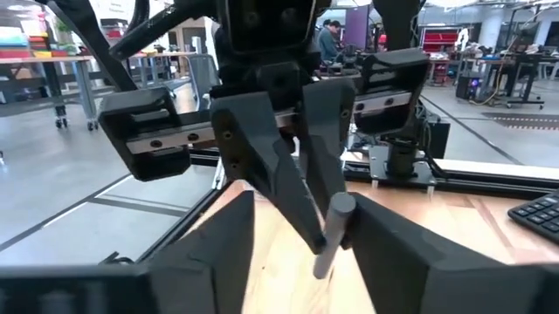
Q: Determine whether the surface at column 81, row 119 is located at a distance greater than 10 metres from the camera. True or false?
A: false
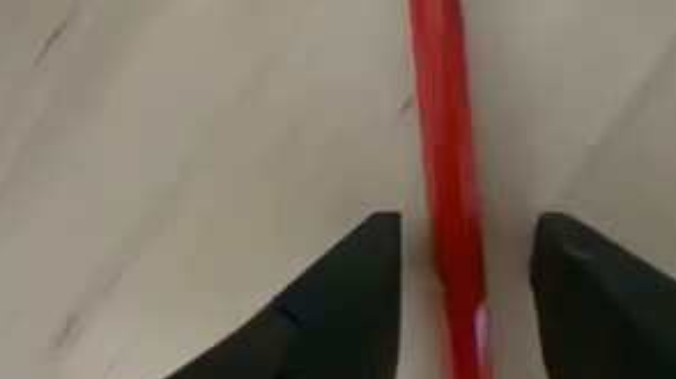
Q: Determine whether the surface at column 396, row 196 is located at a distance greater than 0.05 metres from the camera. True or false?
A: true
